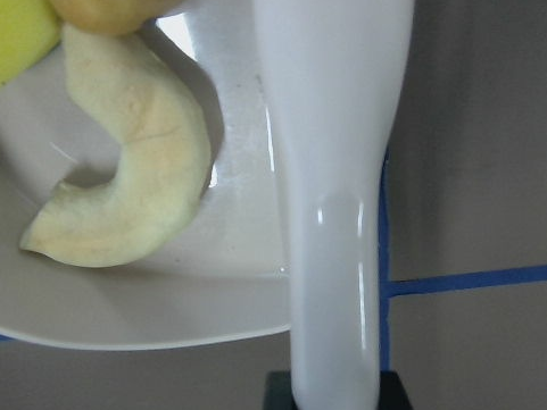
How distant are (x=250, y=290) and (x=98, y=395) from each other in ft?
0.383

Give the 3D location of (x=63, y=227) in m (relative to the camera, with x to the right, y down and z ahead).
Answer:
(-0.095, 0.010, 0.243)

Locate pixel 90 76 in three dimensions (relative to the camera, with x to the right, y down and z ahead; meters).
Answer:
(-0.072, -0.051, 0.212)

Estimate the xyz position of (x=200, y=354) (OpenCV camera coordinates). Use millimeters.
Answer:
(-41, 84, 296)

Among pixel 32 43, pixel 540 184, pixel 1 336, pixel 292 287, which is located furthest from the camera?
pixel 1 336

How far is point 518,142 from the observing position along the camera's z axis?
9.88 inches

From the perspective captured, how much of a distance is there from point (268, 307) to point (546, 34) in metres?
0.182

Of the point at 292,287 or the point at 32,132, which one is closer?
the point at 292,287

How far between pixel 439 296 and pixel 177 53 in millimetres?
184

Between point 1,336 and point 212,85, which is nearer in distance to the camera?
point 212,85

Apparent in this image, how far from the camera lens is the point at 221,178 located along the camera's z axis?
25.4 cm

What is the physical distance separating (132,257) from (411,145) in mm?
142

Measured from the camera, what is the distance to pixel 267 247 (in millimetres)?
267

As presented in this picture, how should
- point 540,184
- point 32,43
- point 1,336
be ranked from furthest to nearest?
point 1,336 → point 540,184 → point 32,43

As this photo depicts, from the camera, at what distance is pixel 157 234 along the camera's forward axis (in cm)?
24.3

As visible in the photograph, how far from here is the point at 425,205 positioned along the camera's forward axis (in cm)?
26.3

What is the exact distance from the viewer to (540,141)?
0.823 feet

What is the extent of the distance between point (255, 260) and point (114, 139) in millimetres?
90

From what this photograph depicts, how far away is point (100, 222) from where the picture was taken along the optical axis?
9.46 inches

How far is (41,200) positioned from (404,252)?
0.183 meters

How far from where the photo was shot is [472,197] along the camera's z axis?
10.30 inches

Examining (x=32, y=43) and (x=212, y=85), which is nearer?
(x=32, y=43)

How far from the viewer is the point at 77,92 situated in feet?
0.710
